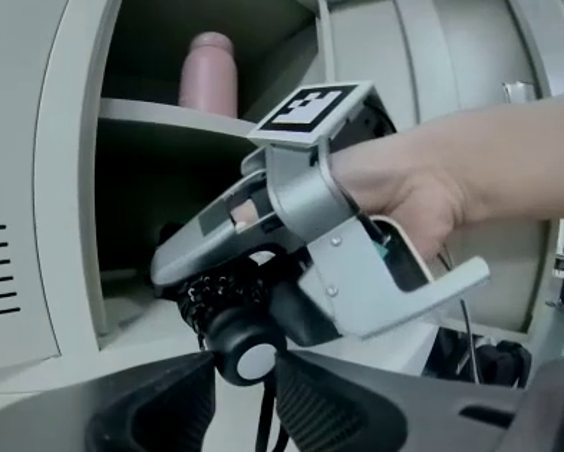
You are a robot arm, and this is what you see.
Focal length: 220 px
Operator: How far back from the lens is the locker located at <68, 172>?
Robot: 0.096m
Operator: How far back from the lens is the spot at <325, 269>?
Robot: 0.111m
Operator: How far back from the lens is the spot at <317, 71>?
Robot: 0.317m
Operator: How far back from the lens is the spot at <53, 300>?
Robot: 0.089m
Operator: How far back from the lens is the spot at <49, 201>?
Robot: 0.088m
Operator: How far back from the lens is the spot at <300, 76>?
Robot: 0.349m
